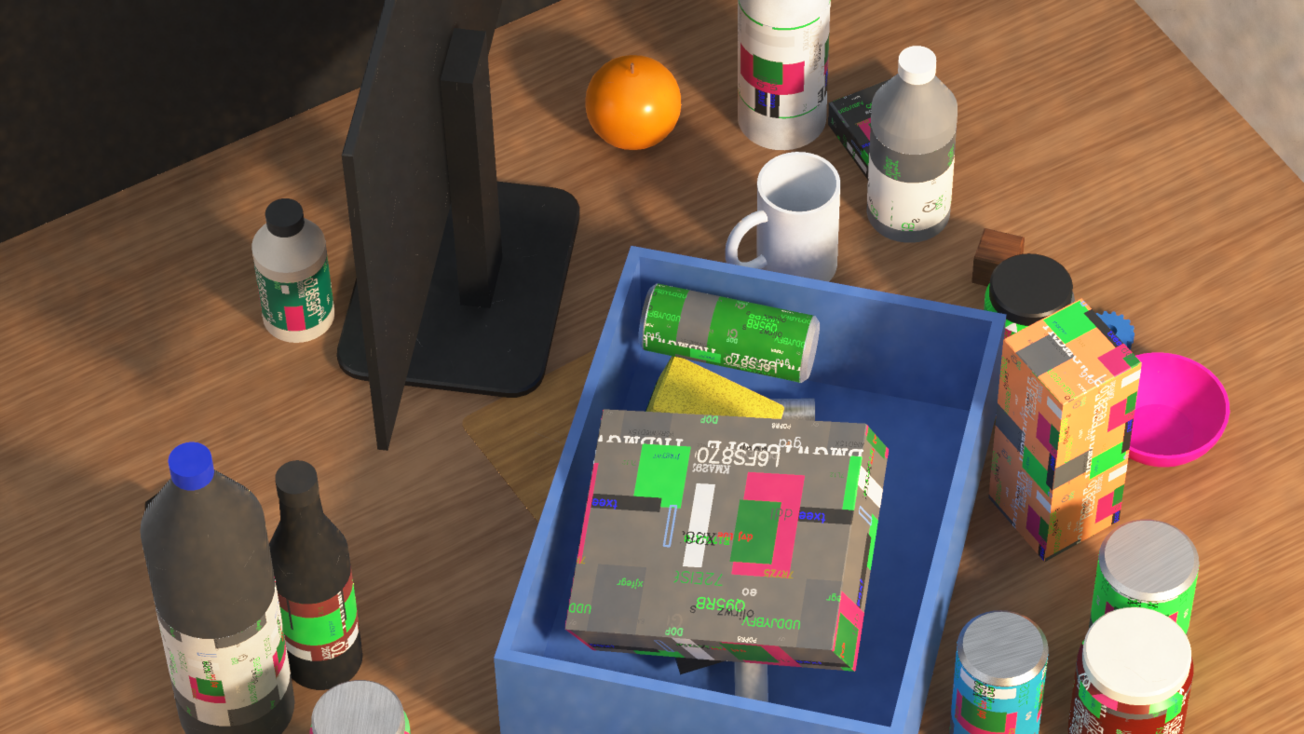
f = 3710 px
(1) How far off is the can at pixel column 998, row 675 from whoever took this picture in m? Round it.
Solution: It's 2.7m away.
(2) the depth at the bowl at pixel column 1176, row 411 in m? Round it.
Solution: The depth is 3.0m.
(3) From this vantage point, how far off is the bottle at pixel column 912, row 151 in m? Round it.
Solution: That's 3.0m.
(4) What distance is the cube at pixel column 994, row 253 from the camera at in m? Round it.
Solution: Looks like 3.0m.
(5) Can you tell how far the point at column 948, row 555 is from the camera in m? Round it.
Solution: It's about 2.7m away.
